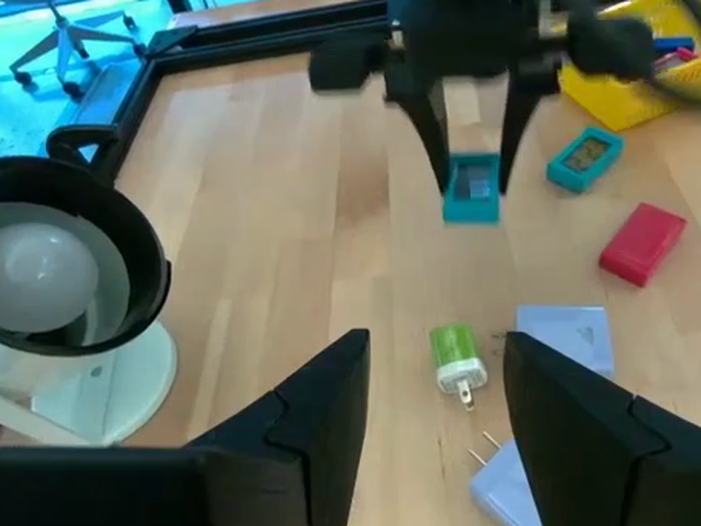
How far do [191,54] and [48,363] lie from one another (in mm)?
510

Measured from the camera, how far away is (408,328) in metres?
0.352

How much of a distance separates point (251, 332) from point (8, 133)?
268.4cm

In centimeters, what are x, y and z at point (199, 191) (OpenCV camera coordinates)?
(-14.7, -7.0, 49.9)

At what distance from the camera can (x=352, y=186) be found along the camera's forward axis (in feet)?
1.497

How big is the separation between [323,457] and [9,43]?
3.935 metres

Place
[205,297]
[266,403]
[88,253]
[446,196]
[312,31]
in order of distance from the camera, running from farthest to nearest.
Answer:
1. [312,31]
2. [205,297]
3. [446,196]
4. [88,253]
5. [266,403]

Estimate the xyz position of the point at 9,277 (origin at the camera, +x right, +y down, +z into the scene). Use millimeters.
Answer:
(-166, 7, 254)

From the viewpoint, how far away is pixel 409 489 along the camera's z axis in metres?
0.285

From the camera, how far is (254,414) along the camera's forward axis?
0.069m

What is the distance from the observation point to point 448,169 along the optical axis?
32.4 centimetres

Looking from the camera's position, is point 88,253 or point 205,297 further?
point 205,297

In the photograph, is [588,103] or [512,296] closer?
[512,296]

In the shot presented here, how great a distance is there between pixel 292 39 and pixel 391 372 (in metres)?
0.466

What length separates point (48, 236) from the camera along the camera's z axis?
27.1cm

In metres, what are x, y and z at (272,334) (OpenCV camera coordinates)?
(-0.057, 0.053, 0.375)

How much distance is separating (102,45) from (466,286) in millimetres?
3059

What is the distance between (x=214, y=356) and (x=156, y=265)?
102 mm

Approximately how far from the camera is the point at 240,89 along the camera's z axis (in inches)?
23.74

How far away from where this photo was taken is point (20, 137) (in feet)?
7.958

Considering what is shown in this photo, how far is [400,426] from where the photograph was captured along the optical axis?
1.015 feet

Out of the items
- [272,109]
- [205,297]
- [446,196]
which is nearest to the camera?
[446,196]

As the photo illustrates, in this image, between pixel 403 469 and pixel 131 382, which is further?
pixel 131 382
